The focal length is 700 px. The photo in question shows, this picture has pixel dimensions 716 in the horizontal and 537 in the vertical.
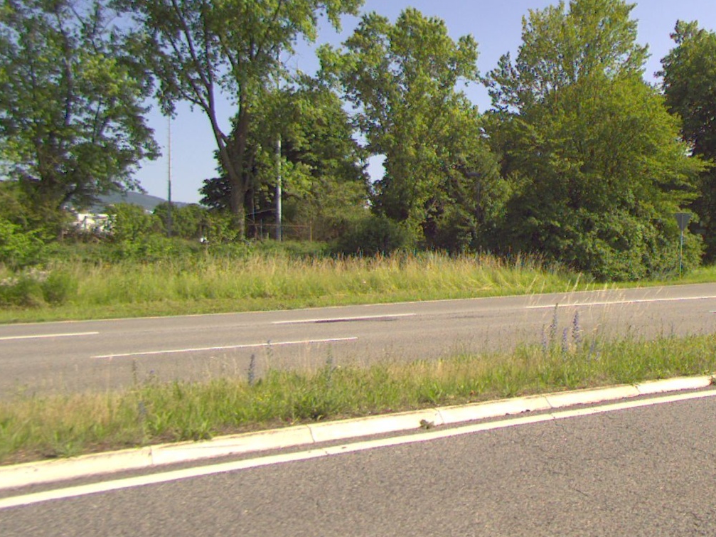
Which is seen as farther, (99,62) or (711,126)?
(711,126)

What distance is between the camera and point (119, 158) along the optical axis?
3467 cm

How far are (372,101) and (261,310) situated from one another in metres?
28.2

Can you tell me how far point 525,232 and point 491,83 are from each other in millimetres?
6972

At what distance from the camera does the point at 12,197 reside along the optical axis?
32432 millimetres

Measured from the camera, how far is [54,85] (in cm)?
3011

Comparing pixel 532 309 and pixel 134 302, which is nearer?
pixel 532 309

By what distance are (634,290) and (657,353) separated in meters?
13.6

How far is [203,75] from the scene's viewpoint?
3225 centimetres

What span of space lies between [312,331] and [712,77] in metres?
39.7

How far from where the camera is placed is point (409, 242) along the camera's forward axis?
3463 centimetres

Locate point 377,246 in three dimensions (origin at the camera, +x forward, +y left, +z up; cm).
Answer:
(3405, -105, 104)

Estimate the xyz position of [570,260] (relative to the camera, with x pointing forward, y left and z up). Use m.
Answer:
(26.65, -8.35, 0.25)

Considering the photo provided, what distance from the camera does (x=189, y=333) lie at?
1208 cm

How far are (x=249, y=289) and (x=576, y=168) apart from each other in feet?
42.9

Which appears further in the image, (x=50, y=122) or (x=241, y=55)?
(x=50, y=122)

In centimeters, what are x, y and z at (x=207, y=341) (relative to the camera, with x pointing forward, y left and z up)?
(1080, 213, -100)

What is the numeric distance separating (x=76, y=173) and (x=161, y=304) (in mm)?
15431

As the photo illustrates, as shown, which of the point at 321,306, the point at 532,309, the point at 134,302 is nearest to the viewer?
the point at 532,309

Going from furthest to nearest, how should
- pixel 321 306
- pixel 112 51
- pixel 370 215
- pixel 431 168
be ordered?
pixel 431 168 > pixel 370 215 > pixel 112 51 > pixel 321 306

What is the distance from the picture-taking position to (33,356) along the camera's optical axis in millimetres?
9929

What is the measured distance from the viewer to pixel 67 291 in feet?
60.7

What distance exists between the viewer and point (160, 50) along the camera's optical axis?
3593cm
